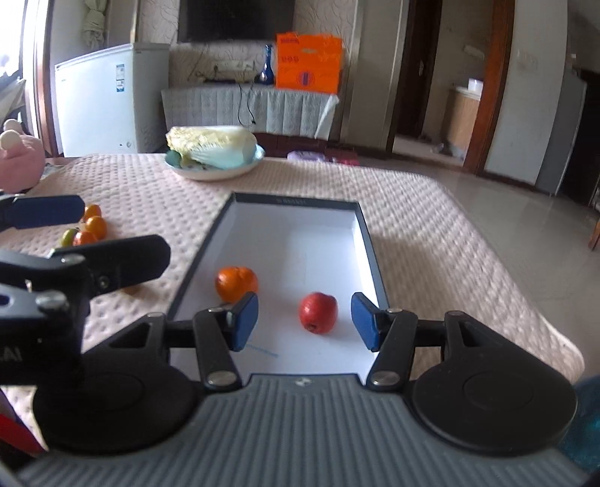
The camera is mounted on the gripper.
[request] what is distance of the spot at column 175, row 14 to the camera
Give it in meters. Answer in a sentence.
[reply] Relative to the camera, the spot at column 175, row 14 sits at a depth of 1.53 metres.
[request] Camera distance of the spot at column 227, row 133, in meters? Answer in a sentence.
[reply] The camera is separated from the spot at column 227, row 133 by 0.47 metres.
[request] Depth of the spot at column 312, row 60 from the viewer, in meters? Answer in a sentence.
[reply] The depth at the spot at column 312, row 60 is 1.45 metres.
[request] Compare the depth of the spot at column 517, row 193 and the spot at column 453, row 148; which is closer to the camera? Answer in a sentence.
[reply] Of the spot at column 517, row 193 and the spot at column 453, row 148, the camera is closer to the spot at column 517, row 193.
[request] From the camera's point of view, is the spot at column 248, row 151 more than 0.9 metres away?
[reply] No
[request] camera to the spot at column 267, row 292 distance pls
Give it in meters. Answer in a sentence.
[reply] The depth at the spot at column 267, row 292 is 0.23 metres.
